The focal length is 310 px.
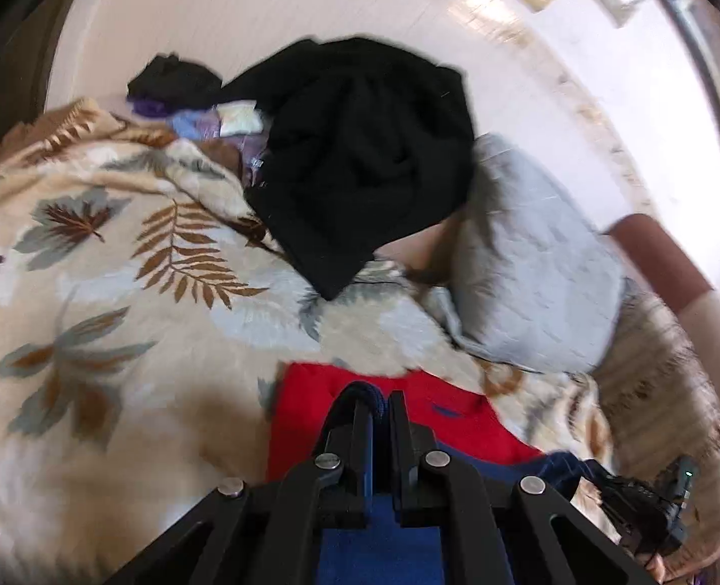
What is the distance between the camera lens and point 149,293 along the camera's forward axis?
239 millimetres

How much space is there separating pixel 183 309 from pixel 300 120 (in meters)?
0.32

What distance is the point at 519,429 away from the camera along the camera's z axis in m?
0.40

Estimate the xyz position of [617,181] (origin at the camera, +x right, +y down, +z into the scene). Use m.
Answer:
(0.831, -0.392, 0.705)

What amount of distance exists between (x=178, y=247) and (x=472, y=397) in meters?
0.41

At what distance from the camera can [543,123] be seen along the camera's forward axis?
0.63 meters

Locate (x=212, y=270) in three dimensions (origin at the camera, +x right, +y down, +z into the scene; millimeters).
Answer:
(-155, -26, 299)

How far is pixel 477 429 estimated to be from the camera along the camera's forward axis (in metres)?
0.34

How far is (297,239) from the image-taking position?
38.0cm

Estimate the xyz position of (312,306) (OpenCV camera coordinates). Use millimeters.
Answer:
(-55, 16, 354)

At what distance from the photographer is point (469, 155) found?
0.50 metres

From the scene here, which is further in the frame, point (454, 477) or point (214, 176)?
point (214, 176)

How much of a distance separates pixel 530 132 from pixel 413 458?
2.826 ft

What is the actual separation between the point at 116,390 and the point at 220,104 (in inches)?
20.41

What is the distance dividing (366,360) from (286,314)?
0.341ft

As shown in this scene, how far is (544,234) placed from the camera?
0.45 meters

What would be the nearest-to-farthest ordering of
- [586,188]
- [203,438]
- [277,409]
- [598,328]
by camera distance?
[203,438] → [277,409] → [598,328] → [586,188]

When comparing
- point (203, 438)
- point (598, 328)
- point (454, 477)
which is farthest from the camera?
point (598, 328)

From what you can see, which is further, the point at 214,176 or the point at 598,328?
the point at 598,328

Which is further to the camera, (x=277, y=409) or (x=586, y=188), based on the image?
(x=586, y=188)

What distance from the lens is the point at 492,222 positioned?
434mm

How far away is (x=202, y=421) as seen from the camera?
0.20 metres

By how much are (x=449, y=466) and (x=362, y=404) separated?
4.1 cm
